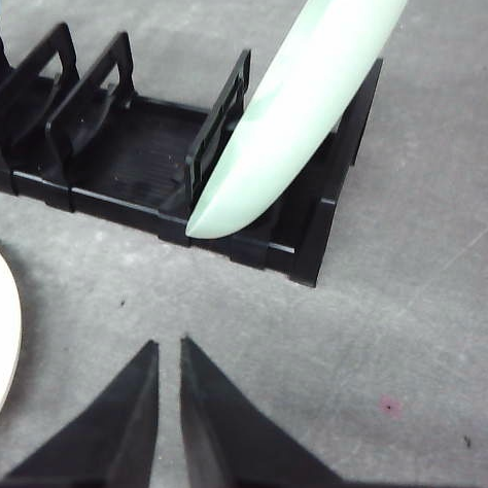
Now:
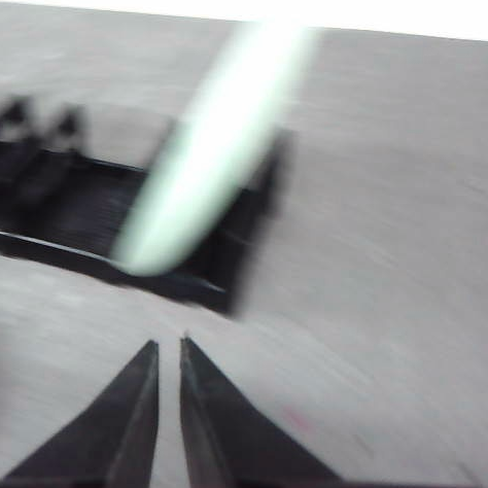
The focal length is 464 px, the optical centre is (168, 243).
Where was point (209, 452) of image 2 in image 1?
on the gripper
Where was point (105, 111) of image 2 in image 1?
[152, 38]
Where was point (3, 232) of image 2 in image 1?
[50, 182]
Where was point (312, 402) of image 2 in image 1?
[400, 379]
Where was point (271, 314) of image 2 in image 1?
[350, 278]
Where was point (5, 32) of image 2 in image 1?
out of view
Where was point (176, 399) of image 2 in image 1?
[246, 372]
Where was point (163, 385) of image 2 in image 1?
[230, 356]
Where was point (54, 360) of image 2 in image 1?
[111, 325]
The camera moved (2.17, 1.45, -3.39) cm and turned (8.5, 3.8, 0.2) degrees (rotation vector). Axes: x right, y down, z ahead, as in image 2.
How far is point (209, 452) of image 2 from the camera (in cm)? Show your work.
In image 1: it moves with the camera, so can't triangulate
Depth by eye ~ 7.9 cm
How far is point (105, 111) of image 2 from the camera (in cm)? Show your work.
In image 1: (152, 38)
Lens distortion: small
Corrected for the turn = (152, 38) rotated by (-8.5, -3.8, -0.2) degrees = (122, 115)
Parallax in x = 122 - 105 = 17 px
Pixels from centre = 122 - 168 = -46 px
Depth = (focal length * move right - pixels from centre * move ahead) / parallax = (464 * 2.17 - (-46) * (-3.39)) / 17 = (1006.88 - 155.94) / 17 = 850.94 / 17 = 50.1 cm
